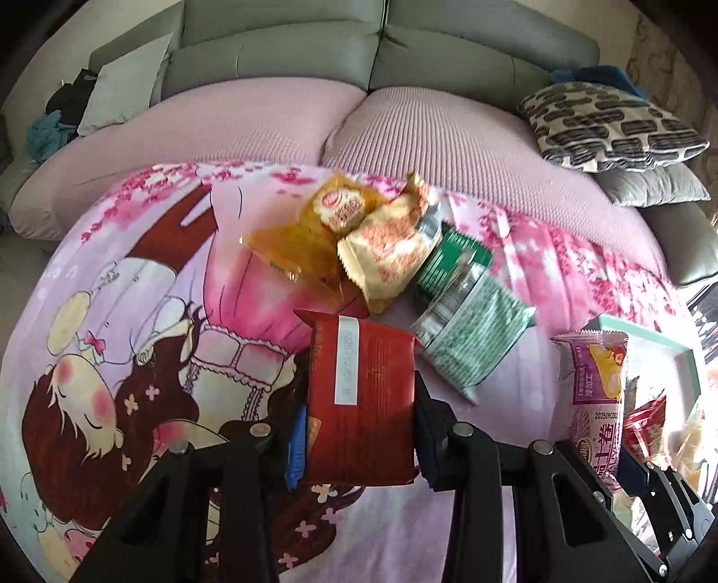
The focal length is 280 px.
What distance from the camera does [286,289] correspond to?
185 millimetres

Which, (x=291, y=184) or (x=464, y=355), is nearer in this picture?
(x=464, y=355)

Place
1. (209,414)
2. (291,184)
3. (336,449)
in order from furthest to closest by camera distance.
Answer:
(291,184), (209,414), (336,449)

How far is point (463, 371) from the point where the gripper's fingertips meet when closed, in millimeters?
58

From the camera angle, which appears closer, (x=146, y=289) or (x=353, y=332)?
(x=353, y=332)

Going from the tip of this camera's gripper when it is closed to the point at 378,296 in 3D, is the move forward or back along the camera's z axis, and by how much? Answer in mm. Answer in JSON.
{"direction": "forward", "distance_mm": 36}

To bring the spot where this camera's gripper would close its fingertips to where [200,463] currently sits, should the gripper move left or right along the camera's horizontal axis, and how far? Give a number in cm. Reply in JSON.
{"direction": "left", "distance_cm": 4.8}

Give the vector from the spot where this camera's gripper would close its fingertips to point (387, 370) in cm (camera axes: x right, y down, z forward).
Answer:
(1.1, -1.1, -2.7)

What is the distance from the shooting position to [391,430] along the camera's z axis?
0.094 metres

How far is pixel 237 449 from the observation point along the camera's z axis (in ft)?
0.220

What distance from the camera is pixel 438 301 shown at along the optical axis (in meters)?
0.144

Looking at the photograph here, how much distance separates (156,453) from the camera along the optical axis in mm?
118

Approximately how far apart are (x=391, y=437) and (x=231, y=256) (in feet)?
0.554

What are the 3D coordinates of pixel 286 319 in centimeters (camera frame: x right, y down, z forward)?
(-4.6, 0.7, 17.4)

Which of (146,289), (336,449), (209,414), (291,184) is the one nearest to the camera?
(336,449)

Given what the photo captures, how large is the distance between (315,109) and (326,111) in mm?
24

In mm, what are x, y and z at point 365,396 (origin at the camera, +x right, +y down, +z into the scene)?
(3, 33, 98)

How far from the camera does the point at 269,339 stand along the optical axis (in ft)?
0.541

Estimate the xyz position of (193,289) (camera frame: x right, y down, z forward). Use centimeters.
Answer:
(-11.7, -1.4, 17.1)

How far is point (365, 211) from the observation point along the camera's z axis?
0.180 metres

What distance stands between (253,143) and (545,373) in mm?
441

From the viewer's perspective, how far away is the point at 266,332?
0.167m

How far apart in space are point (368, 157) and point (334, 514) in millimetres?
368

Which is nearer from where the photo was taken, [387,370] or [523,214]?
[387,370]

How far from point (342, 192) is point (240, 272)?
9.1cm

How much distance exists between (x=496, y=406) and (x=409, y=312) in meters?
0.087

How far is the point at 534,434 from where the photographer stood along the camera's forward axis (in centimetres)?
14.2
